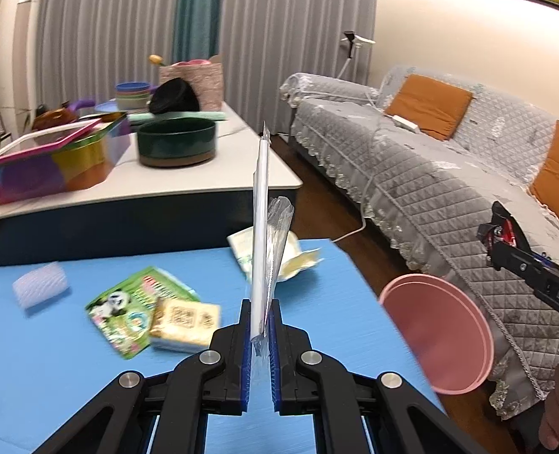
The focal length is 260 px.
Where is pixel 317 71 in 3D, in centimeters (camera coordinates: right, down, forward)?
(35.0, -137.1, 198.3)

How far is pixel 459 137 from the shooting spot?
111.9 cm

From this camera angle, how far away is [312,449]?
0.169 metres

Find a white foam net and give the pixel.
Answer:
[40,288]

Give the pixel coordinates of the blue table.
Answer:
(8, 389)

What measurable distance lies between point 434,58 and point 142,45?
6.898 feet

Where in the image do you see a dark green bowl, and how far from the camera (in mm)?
(177,142), 355 mm

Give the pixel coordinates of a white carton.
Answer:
(291, 254)

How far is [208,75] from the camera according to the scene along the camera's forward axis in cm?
71.1

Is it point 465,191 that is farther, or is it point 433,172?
point 433,172

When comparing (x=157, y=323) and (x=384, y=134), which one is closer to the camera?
(x=157, y=323)

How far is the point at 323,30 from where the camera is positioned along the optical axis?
1757 millimetres

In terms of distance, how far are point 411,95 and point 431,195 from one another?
99.4 cm

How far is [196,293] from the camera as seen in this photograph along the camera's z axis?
1.001 ft

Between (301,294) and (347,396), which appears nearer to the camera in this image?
(347,396)

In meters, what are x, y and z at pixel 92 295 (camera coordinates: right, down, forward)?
(-0.244, 0.088, 0.266)

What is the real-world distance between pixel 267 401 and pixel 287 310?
0.390 ft

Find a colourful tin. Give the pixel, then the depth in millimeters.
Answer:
(55, 166), 257 millimeters

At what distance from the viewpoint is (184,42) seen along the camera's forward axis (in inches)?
59.09

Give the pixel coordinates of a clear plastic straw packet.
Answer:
[261, 220]

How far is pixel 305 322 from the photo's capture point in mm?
294

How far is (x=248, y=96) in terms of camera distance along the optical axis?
1.959m

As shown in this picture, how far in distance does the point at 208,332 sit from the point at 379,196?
85.7cm
